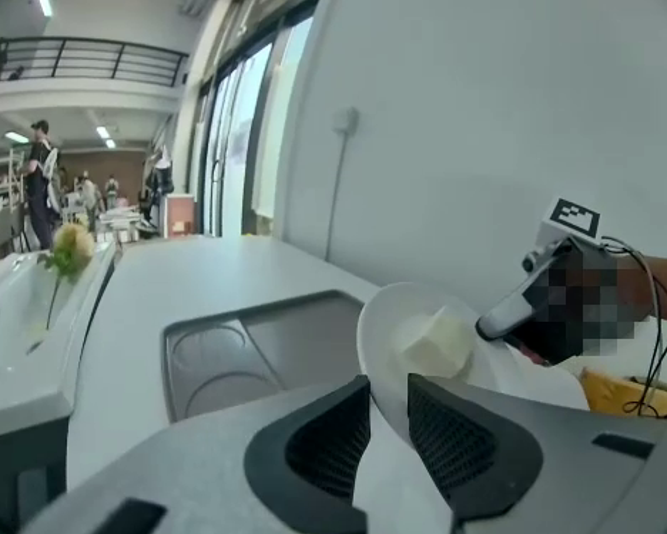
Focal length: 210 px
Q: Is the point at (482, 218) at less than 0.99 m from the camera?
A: yes
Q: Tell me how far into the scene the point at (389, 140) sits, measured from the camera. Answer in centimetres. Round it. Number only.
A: 62
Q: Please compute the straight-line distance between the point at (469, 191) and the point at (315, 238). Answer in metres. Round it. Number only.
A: 0.62
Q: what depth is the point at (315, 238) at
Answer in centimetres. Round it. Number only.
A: 92
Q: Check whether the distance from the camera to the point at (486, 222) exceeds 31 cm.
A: yes
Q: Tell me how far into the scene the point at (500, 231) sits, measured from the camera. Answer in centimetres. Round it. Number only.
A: 44
